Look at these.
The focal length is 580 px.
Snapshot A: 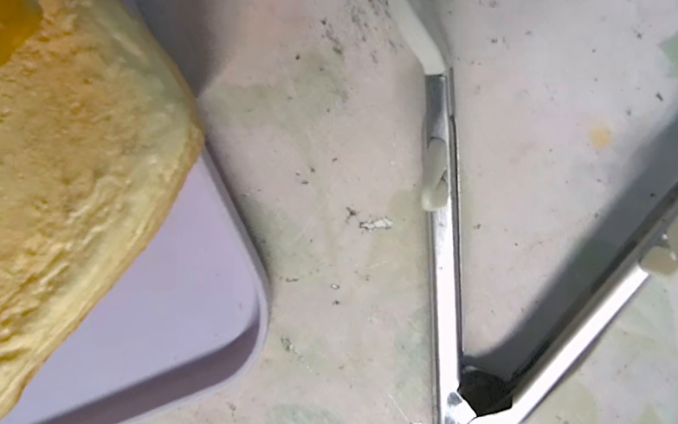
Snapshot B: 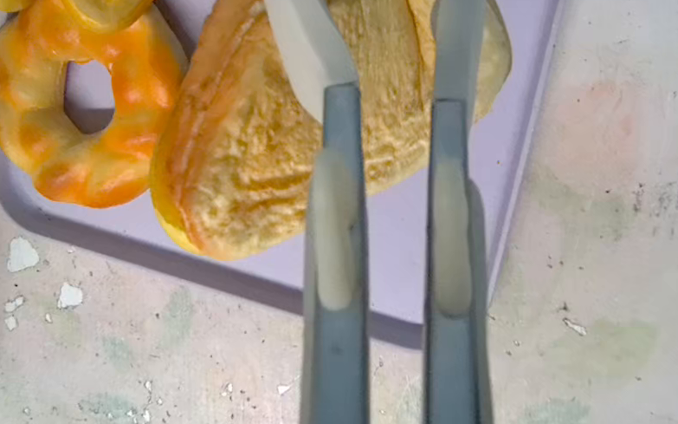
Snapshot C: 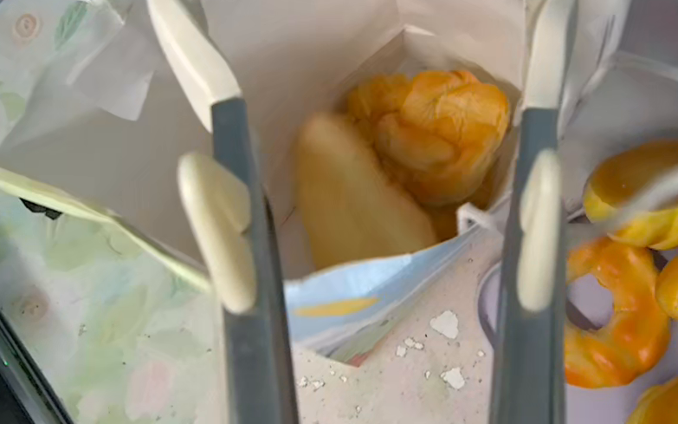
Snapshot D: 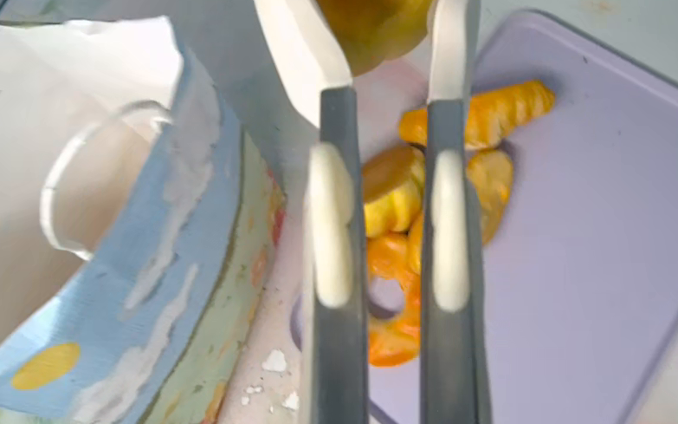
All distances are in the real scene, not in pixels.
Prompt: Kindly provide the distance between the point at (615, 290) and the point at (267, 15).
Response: Around 45 cm.

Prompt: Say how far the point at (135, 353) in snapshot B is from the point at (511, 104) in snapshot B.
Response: Approximately 23 cm.

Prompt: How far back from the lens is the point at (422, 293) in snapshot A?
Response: Around 22 cm.

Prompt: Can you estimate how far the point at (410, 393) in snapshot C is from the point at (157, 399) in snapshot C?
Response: approx 19 cm

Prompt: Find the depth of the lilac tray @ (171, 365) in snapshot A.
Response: Maybe 24 cm.

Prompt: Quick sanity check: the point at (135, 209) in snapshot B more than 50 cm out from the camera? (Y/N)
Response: N.

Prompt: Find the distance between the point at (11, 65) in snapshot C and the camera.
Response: 55 cm.

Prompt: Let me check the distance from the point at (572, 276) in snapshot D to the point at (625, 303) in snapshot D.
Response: Looks like 5 cm.

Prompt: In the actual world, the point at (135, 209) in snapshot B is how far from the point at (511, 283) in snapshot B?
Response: Roughly 20 cm in a straight line.

